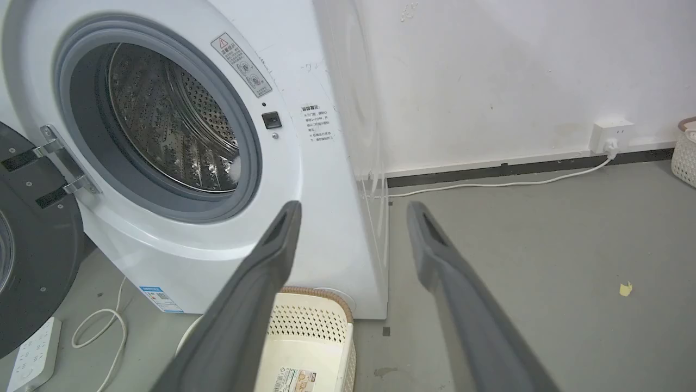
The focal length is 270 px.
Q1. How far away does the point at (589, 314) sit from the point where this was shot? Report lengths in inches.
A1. 19.9 inches

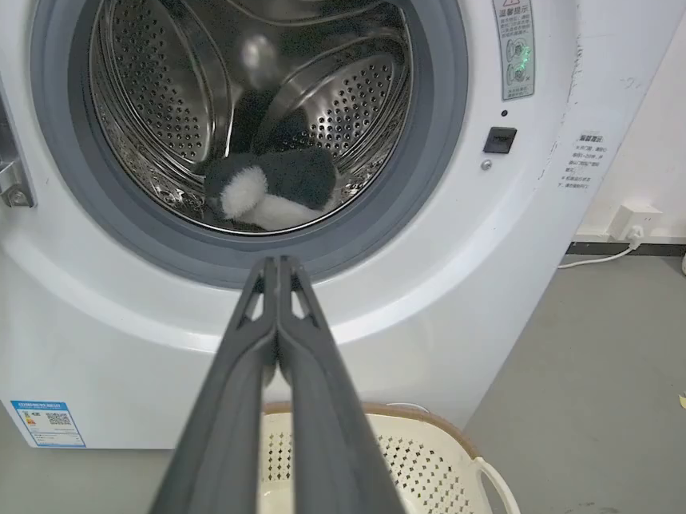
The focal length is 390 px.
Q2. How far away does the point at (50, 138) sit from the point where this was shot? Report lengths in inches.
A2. 10.8 inches

